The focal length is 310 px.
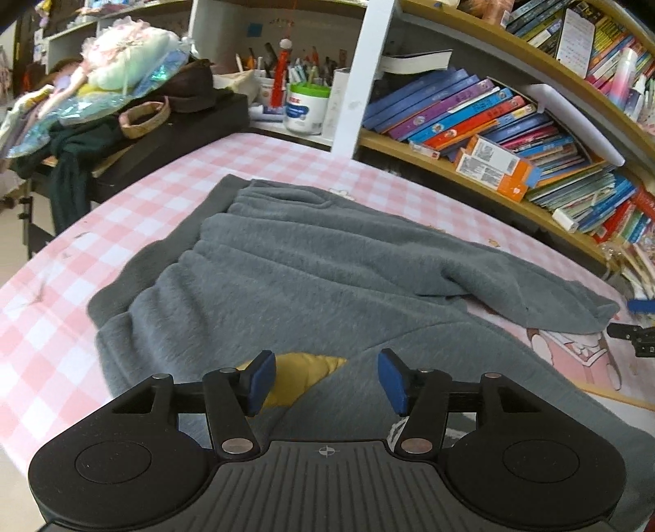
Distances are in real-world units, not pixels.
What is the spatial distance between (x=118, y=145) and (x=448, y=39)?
24.56 inches

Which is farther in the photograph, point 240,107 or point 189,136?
point 240,107

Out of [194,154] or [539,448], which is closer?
[539,448]

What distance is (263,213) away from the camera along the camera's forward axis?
10.90 inches

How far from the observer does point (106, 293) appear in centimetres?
19.2

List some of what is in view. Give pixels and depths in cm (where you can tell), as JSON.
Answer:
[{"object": "dark side table", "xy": [164, 135], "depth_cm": 37.0}, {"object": "grey fleece garment", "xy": [311, 270], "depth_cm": 23.1}, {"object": "white tub", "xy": [305, 109], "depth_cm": 52.0}, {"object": "bookshelf", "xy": [491, 123], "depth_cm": 45.3}, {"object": "pink checked tablecloth", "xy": [49, 303]}]

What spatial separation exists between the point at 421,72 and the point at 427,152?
0.500 ft

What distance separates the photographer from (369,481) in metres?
0.049

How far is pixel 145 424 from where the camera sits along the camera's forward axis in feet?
0.198

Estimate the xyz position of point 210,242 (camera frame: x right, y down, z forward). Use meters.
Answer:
(-0.100, -0.034, 0.245)

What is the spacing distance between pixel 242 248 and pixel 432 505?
236mm

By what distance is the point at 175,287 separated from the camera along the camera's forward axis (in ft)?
0.678

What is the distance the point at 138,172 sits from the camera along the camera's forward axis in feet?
1.090

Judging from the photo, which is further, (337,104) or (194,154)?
(337,104)

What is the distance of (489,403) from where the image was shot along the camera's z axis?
73 millimetres

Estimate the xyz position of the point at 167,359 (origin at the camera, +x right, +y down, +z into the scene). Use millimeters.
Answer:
(-101, 48, 170)

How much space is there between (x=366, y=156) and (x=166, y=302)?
461mm

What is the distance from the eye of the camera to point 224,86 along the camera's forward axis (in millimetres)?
512
